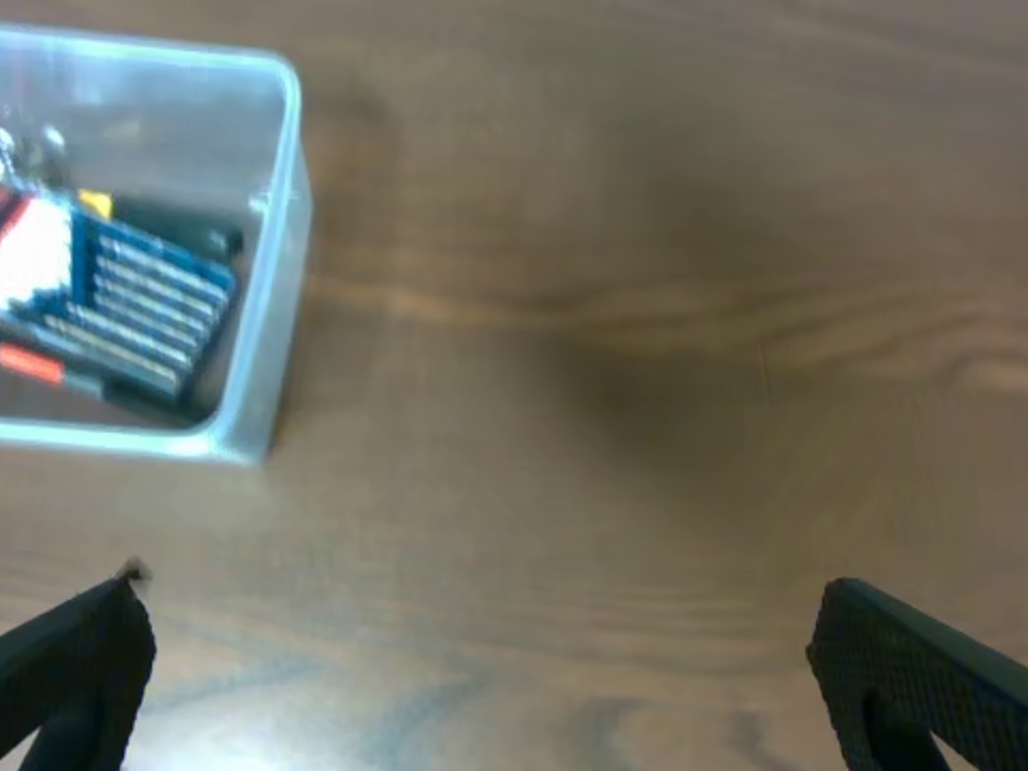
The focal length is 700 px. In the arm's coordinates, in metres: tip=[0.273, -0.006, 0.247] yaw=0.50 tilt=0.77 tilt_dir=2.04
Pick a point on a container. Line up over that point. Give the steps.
Container: pixel (174, 114)
Where the gripper would land: (458, 632)
Offset right in the image ≈ -0.148 m
Offset up in the image ≈ 0.244 m
Image right, in the arm's axes = (cos(yaw), sin(yaw)) = (cos(0.50), sin(0.50)) = (0.878, 0.479)
Image up, in the arm's axes = (-sin(yaw), cos(yaw)) = (-0.479, 0.878)
Move = offset right × image right + offset up × image up = -0.148 × (0.878, 0.479) + 0.244 × (-0.479, 0.878) = (-0.247, 0.143) m
New position = tip + move = (0.273, -0.006) + (-0.247, 0.143) = (0.026, 0.137) m
Length of the move = √((-0.247)² + 0.143²) = 0.285 m
Lined up already (within 0.02 m)? 0.285 ≥ 0.02, so no
